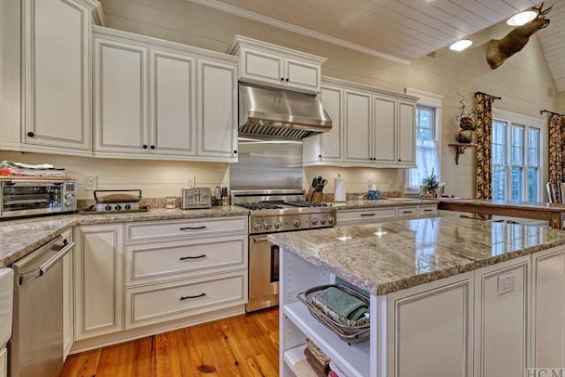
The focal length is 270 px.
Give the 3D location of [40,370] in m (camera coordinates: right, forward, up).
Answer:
(-1.11, 1.30, -0.84)

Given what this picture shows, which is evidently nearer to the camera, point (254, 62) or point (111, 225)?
point (111, 225)

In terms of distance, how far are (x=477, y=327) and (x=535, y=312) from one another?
51 centimetres

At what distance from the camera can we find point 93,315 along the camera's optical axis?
195cm

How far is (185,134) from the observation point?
248 centimetres

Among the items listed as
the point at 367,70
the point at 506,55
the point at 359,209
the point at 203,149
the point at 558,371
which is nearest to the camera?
the point at 558,371

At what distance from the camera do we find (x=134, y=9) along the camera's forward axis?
2593mm

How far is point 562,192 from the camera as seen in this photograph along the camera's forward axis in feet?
15.8

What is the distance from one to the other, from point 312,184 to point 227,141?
126 cm

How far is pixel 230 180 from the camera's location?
2963mm

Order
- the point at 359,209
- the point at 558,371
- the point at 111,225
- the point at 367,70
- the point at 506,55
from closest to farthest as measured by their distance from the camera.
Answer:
the point at 558,371
the point at 111,225
the point at 359,209
the point at 367,70
the point at 506,55

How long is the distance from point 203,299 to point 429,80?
460 centimetres

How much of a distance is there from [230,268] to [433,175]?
3638 mm

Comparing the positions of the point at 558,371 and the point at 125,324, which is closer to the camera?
the point at 558,371

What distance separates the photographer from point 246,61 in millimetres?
2646

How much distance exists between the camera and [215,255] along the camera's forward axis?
7.59 ft

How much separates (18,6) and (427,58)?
194 inches

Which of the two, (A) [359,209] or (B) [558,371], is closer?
(B) [558,371]

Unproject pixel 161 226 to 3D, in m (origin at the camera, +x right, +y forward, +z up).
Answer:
(-0.93, 2.13, -0.29)

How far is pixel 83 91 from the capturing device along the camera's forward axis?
2068 mm

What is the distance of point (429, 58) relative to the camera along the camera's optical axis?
444 centimetres

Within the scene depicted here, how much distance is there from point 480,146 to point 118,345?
5.81 meters

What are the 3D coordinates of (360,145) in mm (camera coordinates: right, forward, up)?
(992, 3479, 552)
